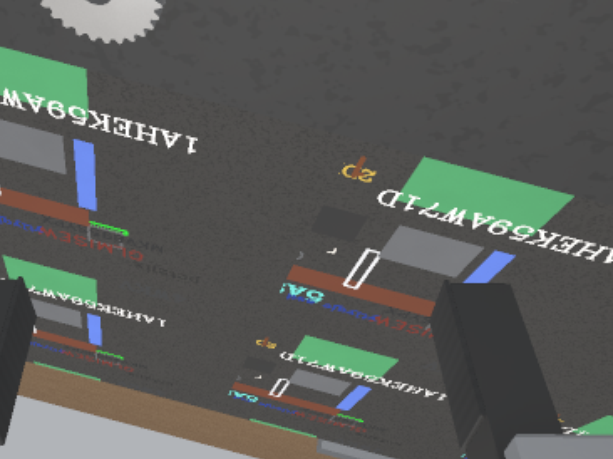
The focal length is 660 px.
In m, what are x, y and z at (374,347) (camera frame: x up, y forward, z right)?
(-0.087, 0.498, 0.048)

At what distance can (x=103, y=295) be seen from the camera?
1.638 feet

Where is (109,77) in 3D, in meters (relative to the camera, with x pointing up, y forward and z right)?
(0.071, 0.298, -0.092)

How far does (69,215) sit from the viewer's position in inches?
16.00

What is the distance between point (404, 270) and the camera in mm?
402

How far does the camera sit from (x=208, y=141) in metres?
0.33

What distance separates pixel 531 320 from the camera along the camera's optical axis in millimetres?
428

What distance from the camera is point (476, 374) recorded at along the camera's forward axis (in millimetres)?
118

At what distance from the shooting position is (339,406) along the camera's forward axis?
61.5cm

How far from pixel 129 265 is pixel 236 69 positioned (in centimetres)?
21.3

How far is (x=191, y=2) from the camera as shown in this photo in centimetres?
25.7

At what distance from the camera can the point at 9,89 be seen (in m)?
0.31

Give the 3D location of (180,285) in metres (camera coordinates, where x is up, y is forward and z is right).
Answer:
(-0.040, 0.464, -0.090)
